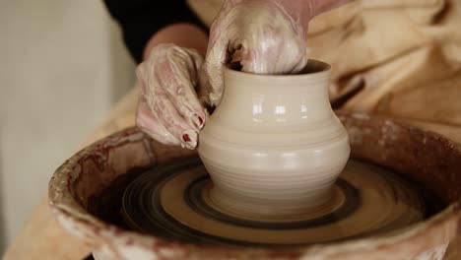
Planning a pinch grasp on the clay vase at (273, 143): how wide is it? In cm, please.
About 16.4 cm, judging by the image.
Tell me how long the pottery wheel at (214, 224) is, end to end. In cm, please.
I make the pottery wheel at (214, 224) about 30.5 cm.
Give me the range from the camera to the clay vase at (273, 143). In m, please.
0.755 m, roughly.
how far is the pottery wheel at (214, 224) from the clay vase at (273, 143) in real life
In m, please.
I get 0.099 m.
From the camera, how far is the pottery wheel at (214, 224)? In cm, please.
I'd say 77.4 cm.
